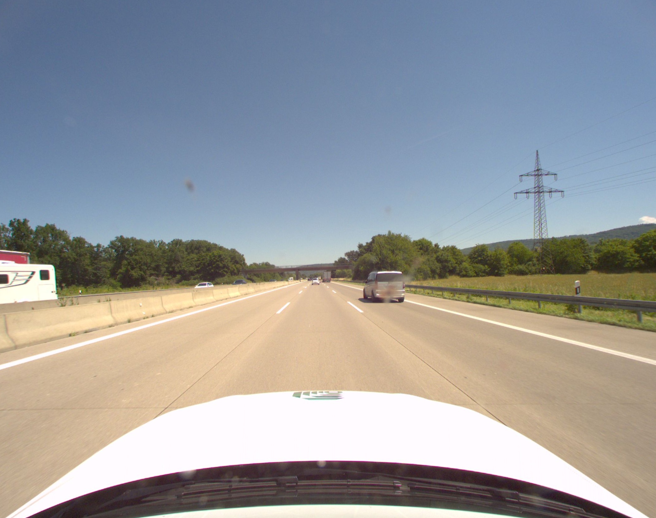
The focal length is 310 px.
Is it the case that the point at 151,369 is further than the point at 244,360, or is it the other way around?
the point at 244,360

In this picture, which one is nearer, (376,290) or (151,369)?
(151,369)

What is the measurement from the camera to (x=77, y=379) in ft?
14.5

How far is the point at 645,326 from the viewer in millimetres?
8680

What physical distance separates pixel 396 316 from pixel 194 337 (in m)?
7.11

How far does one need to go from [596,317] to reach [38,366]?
48.3ft

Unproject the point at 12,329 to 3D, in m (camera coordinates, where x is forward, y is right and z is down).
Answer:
(6.68, -7.33, 1.62)

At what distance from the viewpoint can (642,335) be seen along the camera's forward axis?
783cm

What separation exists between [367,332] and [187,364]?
473 cm

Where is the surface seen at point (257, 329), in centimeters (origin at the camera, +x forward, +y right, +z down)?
(894, -211, 208)

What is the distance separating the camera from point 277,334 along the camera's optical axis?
8.12 m

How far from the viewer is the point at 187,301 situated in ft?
53.4

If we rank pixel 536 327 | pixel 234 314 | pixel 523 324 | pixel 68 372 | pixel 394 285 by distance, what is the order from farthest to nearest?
pixel 394 285
pixel 234 314
pixel 523 324
pixel 536 327
pixel 68 372

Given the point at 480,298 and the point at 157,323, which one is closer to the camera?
the point at 157,323

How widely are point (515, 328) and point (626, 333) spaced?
2312 millimetres

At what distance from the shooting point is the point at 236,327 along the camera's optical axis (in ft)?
30.4

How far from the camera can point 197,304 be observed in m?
17.2

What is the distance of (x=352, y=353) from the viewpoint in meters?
6.03

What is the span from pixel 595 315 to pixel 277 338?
34.3 feet

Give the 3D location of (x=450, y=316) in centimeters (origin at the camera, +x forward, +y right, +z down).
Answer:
(1151, 453, 214)

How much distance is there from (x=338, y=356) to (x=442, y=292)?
2338 cm

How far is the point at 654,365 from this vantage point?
5.23 meters

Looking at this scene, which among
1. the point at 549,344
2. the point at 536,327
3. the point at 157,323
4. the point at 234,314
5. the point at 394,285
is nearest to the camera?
the point at 549,344
